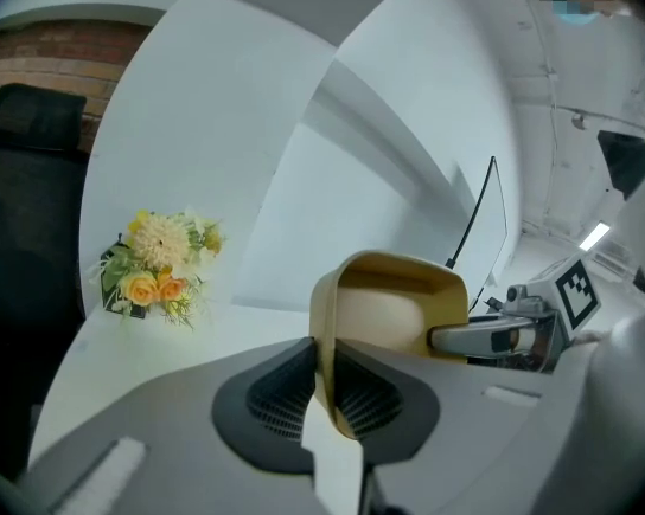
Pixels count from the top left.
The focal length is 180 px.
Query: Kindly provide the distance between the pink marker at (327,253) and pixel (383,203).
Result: I can't spot any pink marker.
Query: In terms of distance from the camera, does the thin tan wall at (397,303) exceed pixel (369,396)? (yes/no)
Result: yes
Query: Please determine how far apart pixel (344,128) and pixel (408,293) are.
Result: 62.9 cm
